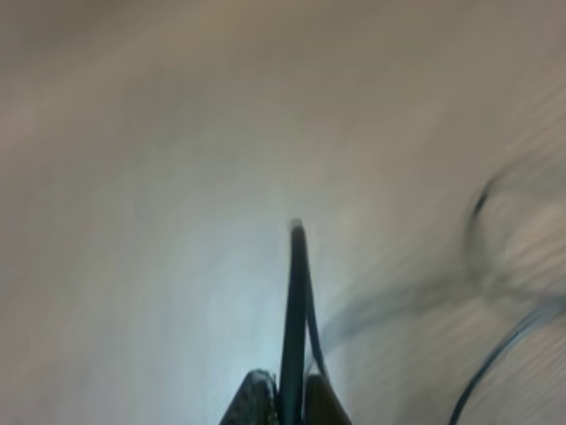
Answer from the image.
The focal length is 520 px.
Input: What distance is the surface at (94,116) from the camera at? Tell me briefly.
Output: I'd say 481 millimeters.
Input: Please tell me the depth of the surface at (29,18) as seen from the camera. Tell me briefly.
Output: The camera is 493 millimeters from the surface at (29,18).
Input: How much farther away does the surface at (217,160) sit than the surface at (354,373)? Tell me briefly.
Output: My estimate is 61 millimeters.
Input: What is the depth value of the surface at (184,338)? Tell me briefly.
Output: Approximately 415 millimeters.
Input: Distance of the surface at (184,338) relative to the surface at (29,18)? Tell me briefly.
Output: It's about 338 millimeters.
Input: Is the surface at (267,311) out past 200 millimeters from the camera? Reply YES or NO.
Output: YES.
